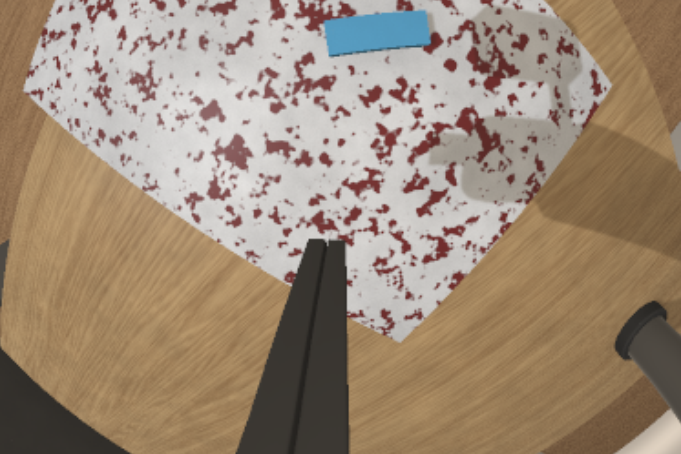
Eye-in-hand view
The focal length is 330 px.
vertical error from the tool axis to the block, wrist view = up by 2.4 inches
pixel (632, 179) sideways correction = right by 10.4 inches
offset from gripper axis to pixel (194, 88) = left by 4.2 inches, up by 1.3 inches
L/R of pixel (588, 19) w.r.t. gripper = right
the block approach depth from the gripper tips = 5.0 inches
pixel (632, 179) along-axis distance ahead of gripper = 5.7 inches
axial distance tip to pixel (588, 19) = 6.3 inches
